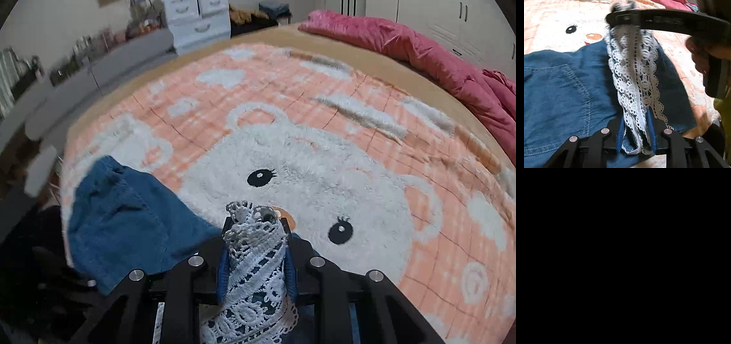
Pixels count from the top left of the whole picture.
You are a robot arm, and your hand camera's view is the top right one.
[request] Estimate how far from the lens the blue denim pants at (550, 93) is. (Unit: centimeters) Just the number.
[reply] 10.7
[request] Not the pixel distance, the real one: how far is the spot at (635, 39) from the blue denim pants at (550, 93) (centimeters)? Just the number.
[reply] 12.5
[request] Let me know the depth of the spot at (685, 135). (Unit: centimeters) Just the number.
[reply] 17.3
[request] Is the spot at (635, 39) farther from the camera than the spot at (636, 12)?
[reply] yes
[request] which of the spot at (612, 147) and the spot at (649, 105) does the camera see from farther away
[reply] spot at (649, 105)
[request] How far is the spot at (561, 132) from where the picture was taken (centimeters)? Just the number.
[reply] 9.4
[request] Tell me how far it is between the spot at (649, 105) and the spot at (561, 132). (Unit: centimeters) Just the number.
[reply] 11.1
